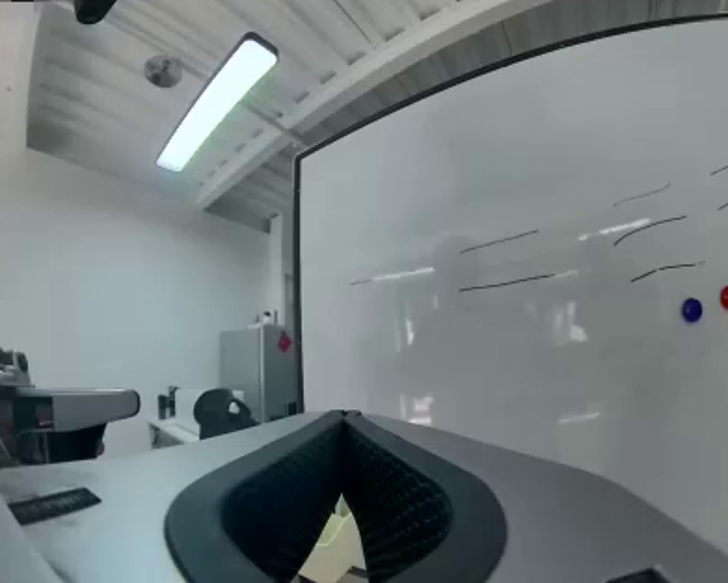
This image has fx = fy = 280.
* **farther target (the spot at pixel x=272, y=200, the spot at pixel x=181, y=267):** The spot at pixel x=272, y=200.
* **the spot at pixel x=419, y=88 z-depth:** 1.85 meters.
* **depth at the spot at pixel x=471, y=216:** 0.44 meters.
* **estimated depth of the spot at pixel x=198, y=267:** 2.63 meters.
* **the spot at pixel x=192, y=28 depth (from camera):** 1.12 meters.
* **the spot at pixel x=378, y=54 z-depth:** 1.46 meters.
* **d(the spot at pixel x=419, y=88, the spot at pixel x=192, y=28):** 1.65 meters.
